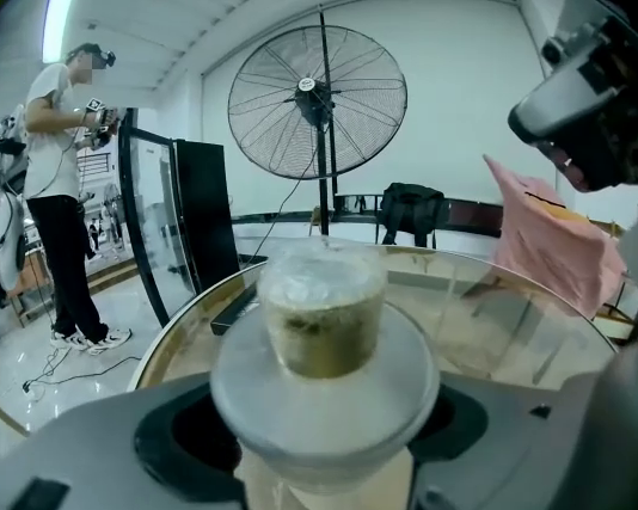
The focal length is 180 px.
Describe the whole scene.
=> A gripper is close to a cloudy, cup-like object above a glass-topped table in a bright room with white walls. A big fan stands behind the table, with a black bag to its right and a pink cloth draped further right. On the left, a person in a white top and dark trousers stands wearing a device on their head and holding some equipment.
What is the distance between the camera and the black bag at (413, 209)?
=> 107.3 centimeters
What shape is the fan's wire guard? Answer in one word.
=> Round
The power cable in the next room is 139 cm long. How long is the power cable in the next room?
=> The power cable in the next room is 139 cm long.
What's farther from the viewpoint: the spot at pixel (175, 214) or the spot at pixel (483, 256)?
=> the spot at pixel (483, 256)
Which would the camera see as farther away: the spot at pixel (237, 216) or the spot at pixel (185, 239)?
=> the spot at pixel (237, 216)
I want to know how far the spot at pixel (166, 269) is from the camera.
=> 83.5 centimeters
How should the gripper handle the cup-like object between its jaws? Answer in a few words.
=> Gently, keeping it upright.
